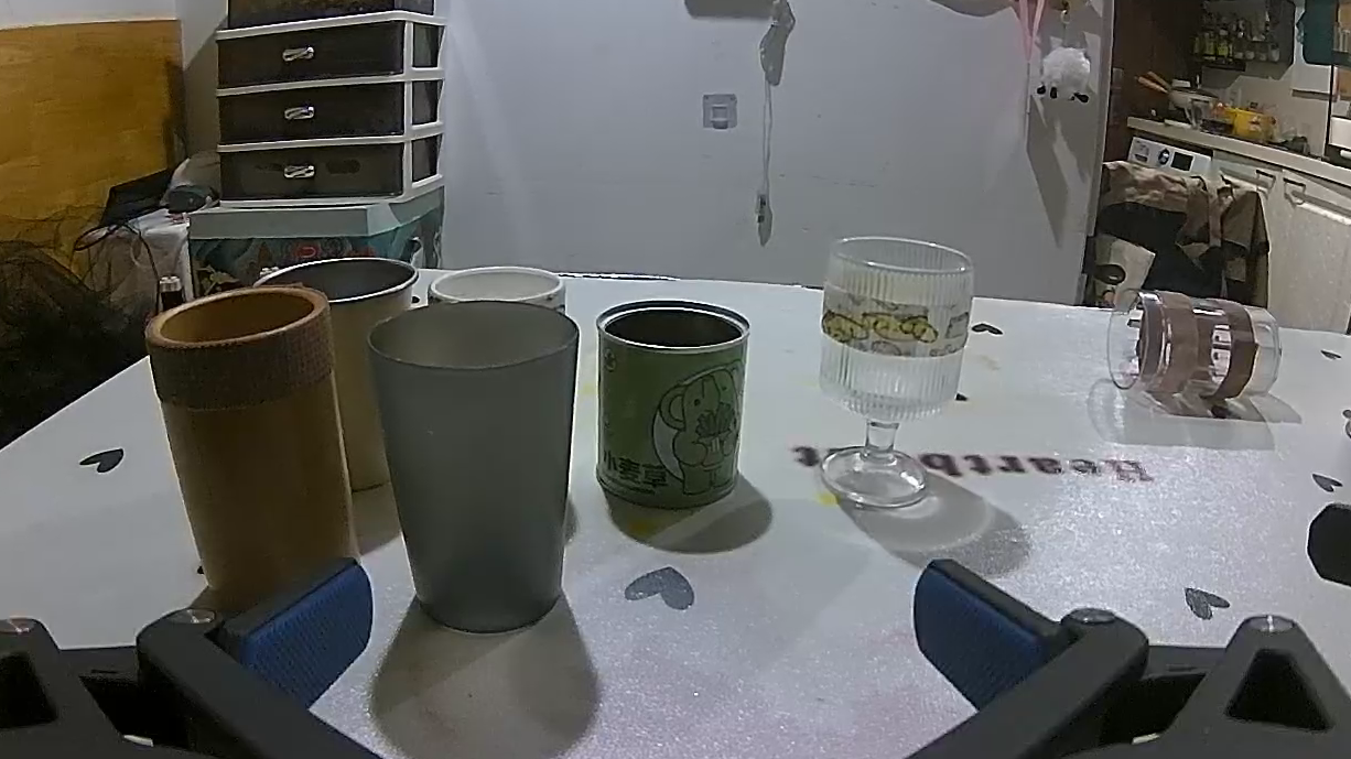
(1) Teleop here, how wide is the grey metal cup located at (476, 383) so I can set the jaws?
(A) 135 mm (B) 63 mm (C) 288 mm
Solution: (B)
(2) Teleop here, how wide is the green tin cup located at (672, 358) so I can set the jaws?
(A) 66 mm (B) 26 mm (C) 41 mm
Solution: (A)
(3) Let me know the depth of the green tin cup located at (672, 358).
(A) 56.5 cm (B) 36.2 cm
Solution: (B)
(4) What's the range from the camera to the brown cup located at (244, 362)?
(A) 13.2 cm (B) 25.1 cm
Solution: (B)
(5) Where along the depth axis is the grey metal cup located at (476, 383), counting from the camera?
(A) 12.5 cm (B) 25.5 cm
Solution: (B)
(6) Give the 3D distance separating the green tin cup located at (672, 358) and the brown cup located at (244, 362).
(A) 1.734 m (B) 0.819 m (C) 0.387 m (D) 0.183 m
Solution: (D)
